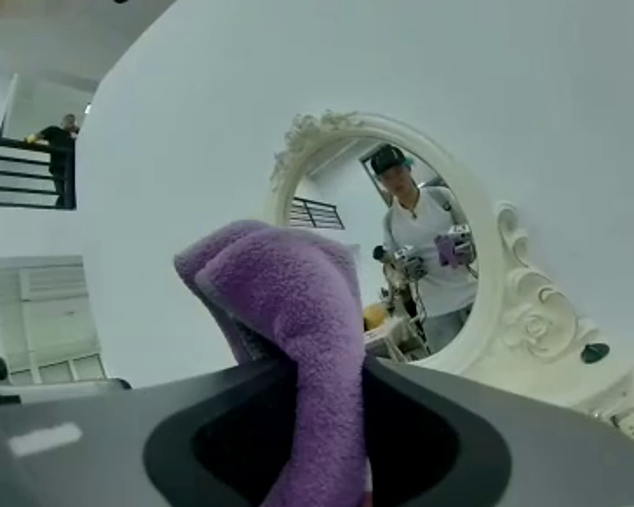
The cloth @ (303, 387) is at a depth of 3.0 inches.
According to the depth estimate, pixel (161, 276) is 43.0 inches from the camera.
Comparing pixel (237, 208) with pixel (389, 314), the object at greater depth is pixel (237, 208).
